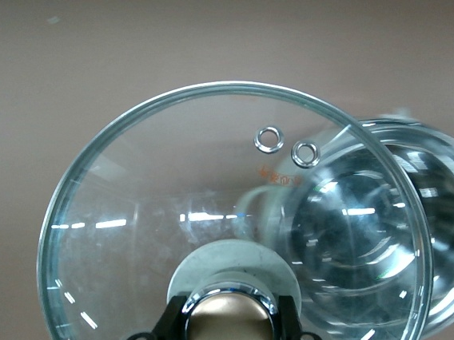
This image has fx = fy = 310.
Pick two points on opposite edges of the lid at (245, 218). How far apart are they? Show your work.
True size ≈ 23.3 cm
Edges: (47, 211), (426, 226)
Size in the image = sqrt((426 - 47)^2 + (226 - 211)^2) = 379 px
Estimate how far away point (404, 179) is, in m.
0.189
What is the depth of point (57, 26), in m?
0.398
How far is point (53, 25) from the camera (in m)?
0.398
